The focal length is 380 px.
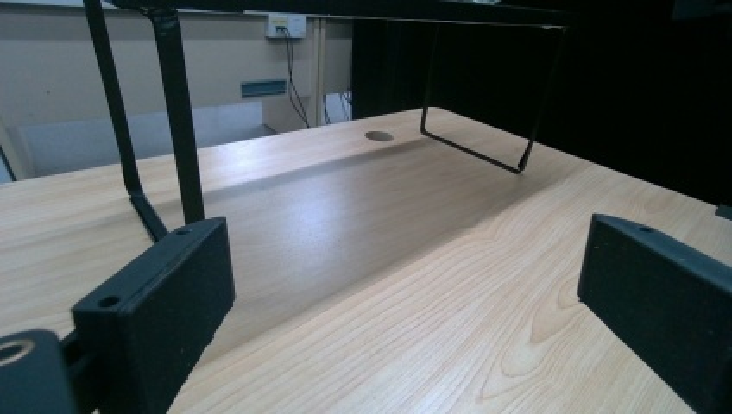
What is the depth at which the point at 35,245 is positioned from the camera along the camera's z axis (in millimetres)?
398

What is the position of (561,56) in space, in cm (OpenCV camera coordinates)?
(30.7, -23.8, 58.5)

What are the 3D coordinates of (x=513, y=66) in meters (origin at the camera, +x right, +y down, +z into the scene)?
(0.489, -0.469, 1.240)

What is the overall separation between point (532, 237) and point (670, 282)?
1.535ft

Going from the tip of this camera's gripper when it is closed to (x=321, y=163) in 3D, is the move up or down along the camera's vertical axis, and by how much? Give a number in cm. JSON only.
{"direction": "up", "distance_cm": 8.5}

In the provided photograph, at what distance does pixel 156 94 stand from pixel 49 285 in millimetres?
1470

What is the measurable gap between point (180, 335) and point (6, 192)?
0.60 meters

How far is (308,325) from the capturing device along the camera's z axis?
0.34m

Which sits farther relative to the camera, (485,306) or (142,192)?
(142,192)

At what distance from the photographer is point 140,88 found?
152.7 centimetres

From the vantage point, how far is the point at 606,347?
34.8cm

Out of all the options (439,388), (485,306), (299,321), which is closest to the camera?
(439,388)

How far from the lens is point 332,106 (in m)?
2.32

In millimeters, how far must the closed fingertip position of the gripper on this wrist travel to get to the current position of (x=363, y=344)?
243

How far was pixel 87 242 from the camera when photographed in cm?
41.1

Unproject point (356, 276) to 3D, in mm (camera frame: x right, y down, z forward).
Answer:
(-11, 75, 407)

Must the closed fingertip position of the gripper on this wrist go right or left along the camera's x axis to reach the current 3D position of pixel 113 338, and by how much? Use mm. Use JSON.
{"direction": "left", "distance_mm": 47}

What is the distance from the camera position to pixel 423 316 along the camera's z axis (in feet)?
1.19

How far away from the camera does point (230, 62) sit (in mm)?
1734

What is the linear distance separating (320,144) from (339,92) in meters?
1.53

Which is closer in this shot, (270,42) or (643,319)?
(643,319)

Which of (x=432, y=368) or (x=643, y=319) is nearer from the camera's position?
(x=643, y=319)

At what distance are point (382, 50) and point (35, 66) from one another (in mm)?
1338

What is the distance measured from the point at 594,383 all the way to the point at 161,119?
8.438 feet

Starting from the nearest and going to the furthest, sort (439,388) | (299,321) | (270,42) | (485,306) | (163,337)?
(163,337) < (439,388) < (299,321) < (485,306) < (270,42)

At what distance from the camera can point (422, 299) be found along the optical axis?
38.6 centimetres

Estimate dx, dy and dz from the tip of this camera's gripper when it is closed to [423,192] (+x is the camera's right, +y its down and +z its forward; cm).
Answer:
(8.2, -3.1, 48.3)
